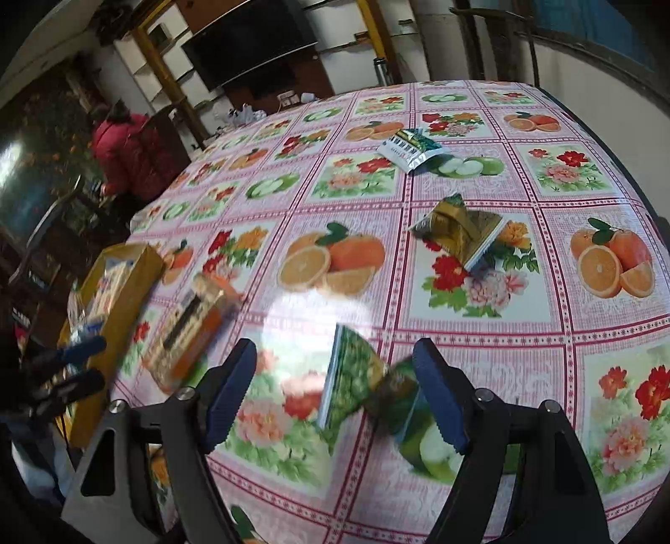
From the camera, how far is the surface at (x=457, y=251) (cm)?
~15.6 cm
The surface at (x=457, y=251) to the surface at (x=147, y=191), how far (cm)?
~158.2 cm
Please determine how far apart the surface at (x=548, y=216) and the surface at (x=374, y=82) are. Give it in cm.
~229.1 cm
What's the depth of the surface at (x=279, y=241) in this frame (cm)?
~24.4 cm
